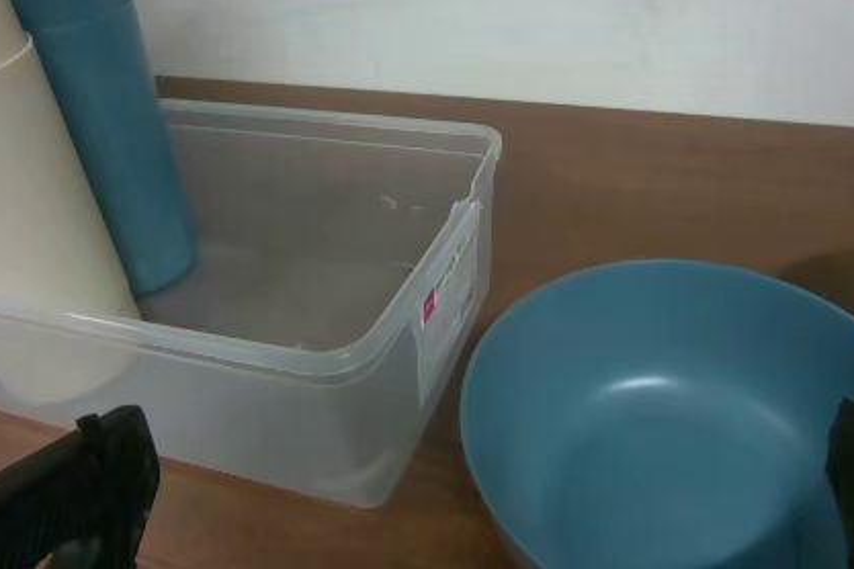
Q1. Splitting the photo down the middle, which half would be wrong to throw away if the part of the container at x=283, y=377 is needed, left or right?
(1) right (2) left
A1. 2

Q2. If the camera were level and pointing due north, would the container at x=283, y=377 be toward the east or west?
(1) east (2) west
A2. 2

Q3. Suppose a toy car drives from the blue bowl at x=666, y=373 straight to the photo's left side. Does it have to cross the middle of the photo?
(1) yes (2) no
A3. 1

